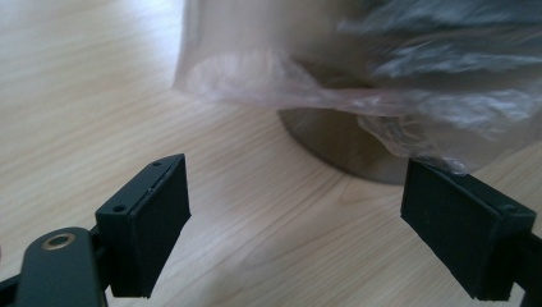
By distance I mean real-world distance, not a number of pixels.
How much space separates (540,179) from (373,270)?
11.5cm

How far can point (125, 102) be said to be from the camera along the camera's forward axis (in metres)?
0.19

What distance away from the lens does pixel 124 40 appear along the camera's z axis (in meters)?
0.22

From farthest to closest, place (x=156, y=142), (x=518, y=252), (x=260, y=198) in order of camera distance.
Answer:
(x=156, y=142) > (x=260, y=198) > (x=518, y=252)

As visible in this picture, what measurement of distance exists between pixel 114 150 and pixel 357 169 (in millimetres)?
143

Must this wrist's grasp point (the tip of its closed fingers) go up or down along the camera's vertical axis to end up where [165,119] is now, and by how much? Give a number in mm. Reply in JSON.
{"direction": "up", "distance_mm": 30}

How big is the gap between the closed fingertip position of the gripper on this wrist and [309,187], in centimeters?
4.3

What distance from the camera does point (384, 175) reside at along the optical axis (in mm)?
152

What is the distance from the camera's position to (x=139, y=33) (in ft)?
0.74

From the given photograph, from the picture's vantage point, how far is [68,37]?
222mm

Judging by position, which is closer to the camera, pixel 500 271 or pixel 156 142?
pixel 500 271

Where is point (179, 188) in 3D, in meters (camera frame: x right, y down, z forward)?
(-0.030, 0.011, 0.091)

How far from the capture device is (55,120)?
0.580 ft

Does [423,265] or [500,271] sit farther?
[423,265]

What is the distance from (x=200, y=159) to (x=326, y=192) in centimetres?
7.5

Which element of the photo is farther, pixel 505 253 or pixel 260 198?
pixel 260 198

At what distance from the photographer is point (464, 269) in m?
0.07

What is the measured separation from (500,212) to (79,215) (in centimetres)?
17.4

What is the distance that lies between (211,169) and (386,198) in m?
0.10

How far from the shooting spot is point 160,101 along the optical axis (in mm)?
187

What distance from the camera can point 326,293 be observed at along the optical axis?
4.90 inches

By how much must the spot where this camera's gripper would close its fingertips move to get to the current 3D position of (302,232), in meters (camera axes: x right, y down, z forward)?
(0.006, 0.032, 0.026)

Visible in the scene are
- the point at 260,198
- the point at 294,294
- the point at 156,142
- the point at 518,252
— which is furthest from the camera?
the point at 156,142

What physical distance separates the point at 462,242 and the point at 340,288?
0.07m

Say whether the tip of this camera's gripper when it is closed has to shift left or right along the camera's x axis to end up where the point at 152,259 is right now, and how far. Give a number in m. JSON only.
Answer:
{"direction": "left", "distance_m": 0.041}

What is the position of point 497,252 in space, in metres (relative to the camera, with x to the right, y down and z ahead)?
(0.053, 0.023, 0.064)

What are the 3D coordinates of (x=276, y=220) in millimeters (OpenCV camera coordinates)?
(3, 34, 143)
